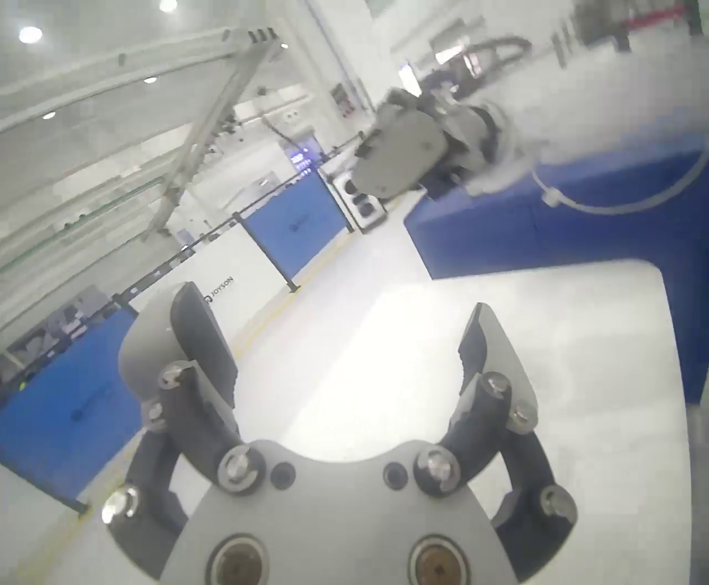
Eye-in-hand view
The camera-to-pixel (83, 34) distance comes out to 8.9 ft.
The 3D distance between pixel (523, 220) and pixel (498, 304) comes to 0.7 ft.
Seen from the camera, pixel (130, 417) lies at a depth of 7.6 ft.
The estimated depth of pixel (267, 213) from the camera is 10.9 ft.
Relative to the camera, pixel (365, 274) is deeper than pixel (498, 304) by 7.3 ft.
